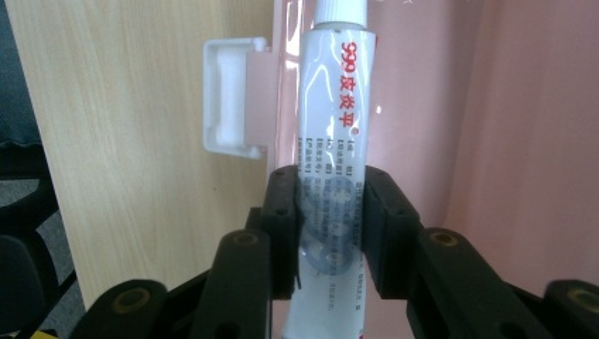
Could you check which is nearer to the camera, the spot at pixel x=85, y=28 or the spot at pixel x=310, y=302?
A. the spot at pixel x=85, y=28 B. the spot at pixel x=310, y=302
Answer:
B.
Quick one: depth of the shiny white tube located at x=332, y=141?
A. 8.4 cm B. 25.8 cm C. 14.8 cm D. 4.8 cm
Answer:
A.
From this vantage point, how far off is the spot at pixel x=119, y=106?
A. 22.2 cm B. 10.3 cm
Answer:
A.
Give the depth of the spot at pixel x=259, y=230 relative to the camera.
A. 7.2 cm B. 12.9 cm
Answer:
A.
camera to the spot at pixel x=267, y=57 longer than camera to the spot at pixel x=219, y=85?
A. Yes B. No
Answer:
B.
What depth would a depth sensor at the camera report for the spot at pixel x=554, y=262?
A. 9.3 cm B. 49.6 cm C. 28.4 cm D. 16.2 cm
Answer:
D.
Compute the norm of the vector from the spot at pixel x=267, y=57 to the shiny white tube located at x=332, y=141.
A. 21.4 cm B. 7.1 cm C. 4.1 cm D. 12.4 cm
Answer:
C.
Please estimate how far the spot at pixel x=310, y=302 lies from the spot at pixel x=219, y=85.
A. 9.1 cm B. 4.5 cm C. 6.4 cm D. 13.0 cm
Answer:
A.
